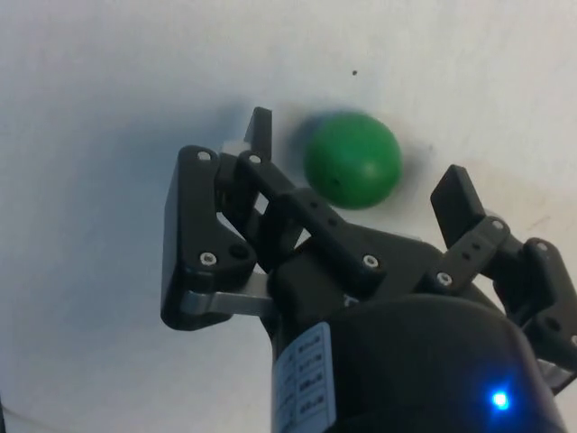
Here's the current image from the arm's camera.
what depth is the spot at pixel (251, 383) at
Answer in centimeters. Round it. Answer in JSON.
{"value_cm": 40}

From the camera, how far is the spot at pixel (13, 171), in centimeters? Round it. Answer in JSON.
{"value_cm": 28}

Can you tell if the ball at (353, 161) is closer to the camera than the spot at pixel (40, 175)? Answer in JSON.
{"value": true}

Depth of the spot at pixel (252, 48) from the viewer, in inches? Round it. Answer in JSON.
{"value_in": 9}

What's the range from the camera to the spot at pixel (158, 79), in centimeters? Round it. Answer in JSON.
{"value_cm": 25}

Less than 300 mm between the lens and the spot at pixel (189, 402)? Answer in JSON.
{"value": false}

